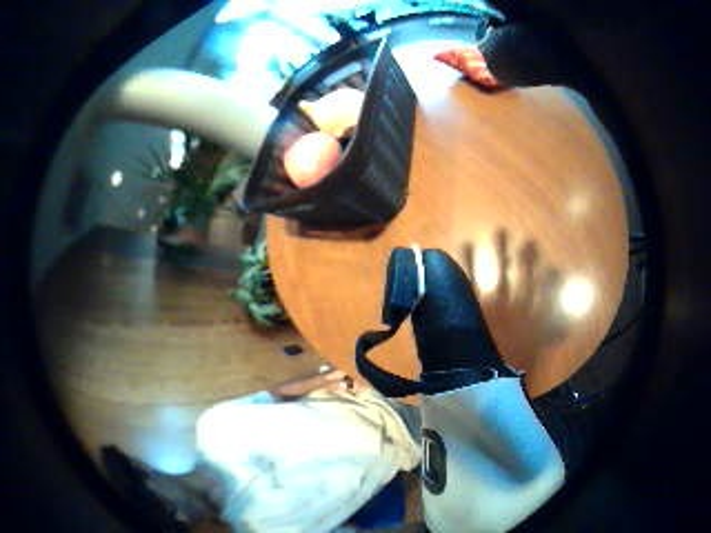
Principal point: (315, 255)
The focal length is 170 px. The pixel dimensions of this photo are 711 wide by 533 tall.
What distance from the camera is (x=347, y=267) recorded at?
10.70 inches

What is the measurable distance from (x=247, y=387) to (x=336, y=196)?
2.638ft

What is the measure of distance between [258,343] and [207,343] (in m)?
0.294

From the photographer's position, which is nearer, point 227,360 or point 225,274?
point 227,360

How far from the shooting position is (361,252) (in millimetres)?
259

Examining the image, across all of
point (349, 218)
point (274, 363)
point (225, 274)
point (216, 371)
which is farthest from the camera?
point (225, 274)

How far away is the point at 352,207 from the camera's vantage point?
188 millimetres

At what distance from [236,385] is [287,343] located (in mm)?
460

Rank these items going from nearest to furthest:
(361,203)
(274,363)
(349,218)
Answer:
(361,203) → (349,218) → (274,363)

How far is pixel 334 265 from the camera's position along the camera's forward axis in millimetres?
294

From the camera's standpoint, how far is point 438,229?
17.7 centimetres

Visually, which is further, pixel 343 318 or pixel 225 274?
pixel 225 274

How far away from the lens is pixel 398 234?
0.712 feet

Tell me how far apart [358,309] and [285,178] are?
1.078ft

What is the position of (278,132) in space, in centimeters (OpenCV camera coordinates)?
(-9.1, -30.2, 36.0)

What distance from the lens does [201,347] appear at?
712mm

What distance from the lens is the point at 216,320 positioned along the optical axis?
3.261ft

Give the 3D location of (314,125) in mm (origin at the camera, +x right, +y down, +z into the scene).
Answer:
(-4, -357, 402)

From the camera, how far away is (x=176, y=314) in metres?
0.882

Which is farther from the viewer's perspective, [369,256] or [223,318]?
[223,318]

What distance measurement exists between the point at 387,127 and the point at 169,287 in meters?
1.704

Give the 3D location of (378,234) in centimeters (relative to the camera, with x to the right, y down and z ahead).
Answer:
(9.1, -3.0, 24.1)

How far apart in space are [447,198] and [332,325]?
0.820 feet
